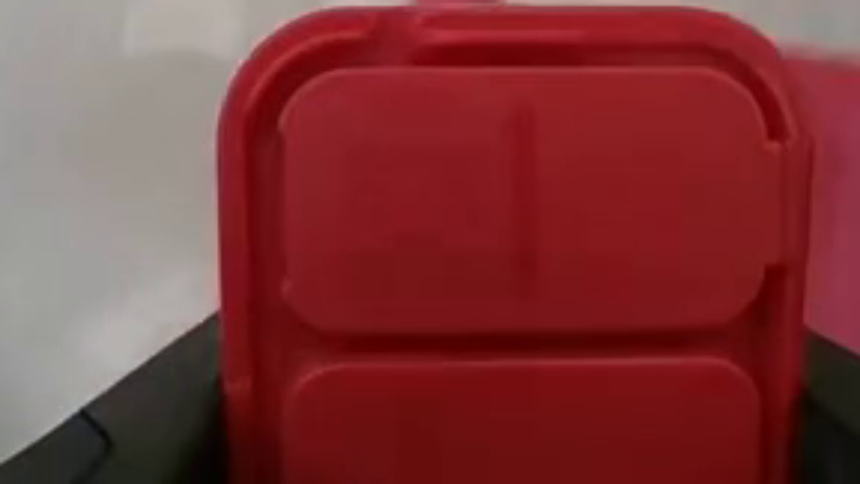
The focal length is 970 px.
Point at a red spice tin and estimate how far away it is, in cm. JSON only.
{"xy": [515, 345], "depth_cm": 7.6}
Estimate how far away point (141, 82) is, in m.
0.268
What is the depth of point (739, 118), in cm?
7.4
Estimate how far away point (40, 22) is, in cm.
26.0
